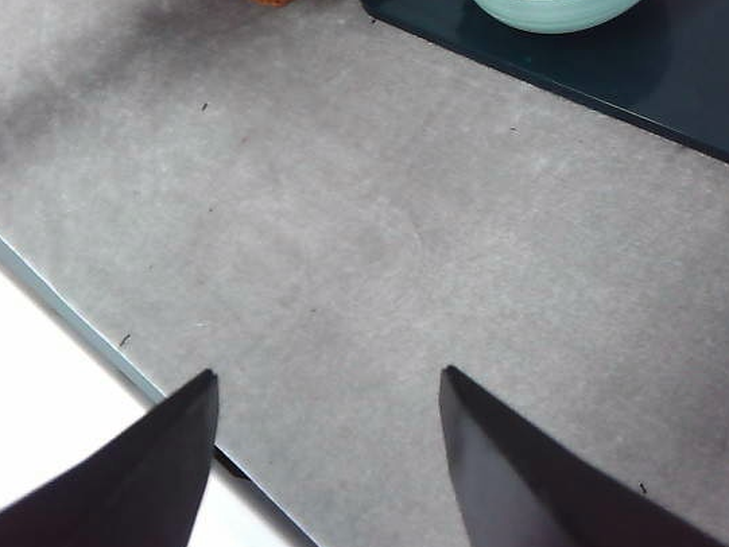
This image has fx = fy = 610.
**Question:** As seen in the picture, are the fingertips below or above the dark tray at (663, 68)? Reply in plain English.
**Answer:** In the picture, the fingertips are below the dark tray at (663, 68).

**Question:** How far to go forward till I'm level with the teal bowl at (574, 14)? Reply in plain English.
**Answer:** Along the tool axis, the teal bowl at (574, 14) sits beyond the tool tip by 20 centimeters.

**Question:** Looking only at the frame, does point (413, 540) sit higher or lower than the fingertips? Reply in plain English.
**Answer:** Point (413, 540) is lower in the frame.

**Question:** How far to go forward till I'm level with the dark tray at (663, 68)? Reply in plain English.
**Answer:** Along the tool axis, the dark tray at (663, 68) sits beyond the tool tip by 21 centimeters.

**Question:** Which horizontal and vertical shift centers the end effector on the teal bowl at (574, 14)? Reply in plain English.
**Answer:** Getting the TCP in line with the teal bowl at (574, 14) takes 12 centimeters right and 7 centimeters up.

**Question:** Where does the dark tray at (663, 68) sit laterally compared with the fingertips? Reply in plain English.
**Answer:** The left/right displacement of the dark tray at (663, 68) relative to the tool tip is 17 centimeters right.

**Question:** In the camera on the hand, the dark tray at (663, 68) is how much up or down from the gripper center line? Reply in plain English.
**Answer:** In the end effector frame, the vertical misalignment between the approach axis and the dark tray at (663, 68) is 4 centimeters up.

